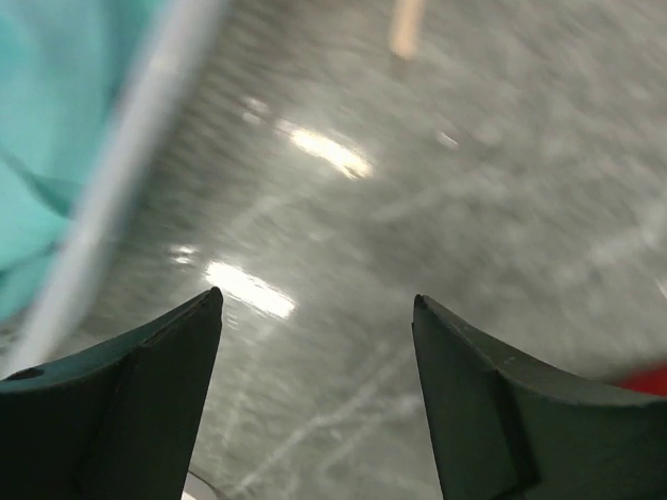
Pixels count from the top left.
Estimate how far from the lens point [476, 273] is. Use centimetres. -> 27.4 cm
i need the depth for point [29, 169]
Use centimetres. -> 19.5 cm
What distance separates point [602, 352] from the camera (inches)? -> 10.9 in
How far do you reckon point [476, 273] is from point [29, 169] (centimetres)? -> 25.7 cm
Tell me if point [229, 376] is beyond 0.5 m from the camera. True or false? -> false
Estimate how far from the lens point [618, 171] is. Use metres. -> 0.261 m
